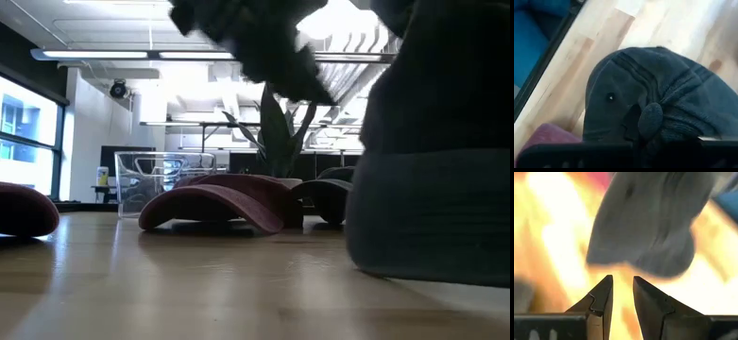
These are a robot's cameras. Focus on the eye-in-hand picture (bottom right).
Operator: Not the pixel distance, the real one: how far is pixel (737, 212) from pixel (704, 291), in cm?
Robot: Approximately 47.6 centimeters.
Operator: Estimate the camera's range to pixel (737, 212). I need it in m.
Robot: Estimated at 0.566 meters.
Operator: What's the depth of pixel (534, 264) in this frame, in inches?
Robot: I'd say 8.7 inches.
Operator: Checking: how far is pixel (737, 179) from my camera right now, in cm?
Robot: Depth: 83.7 centimeters.
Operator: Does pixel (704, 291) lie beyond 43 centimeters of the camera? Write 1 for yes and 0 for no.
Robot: 0
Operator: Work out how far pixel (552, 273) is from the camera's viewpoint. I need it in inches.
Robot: Pixel (552, 273) sits about 8.6 inches away.
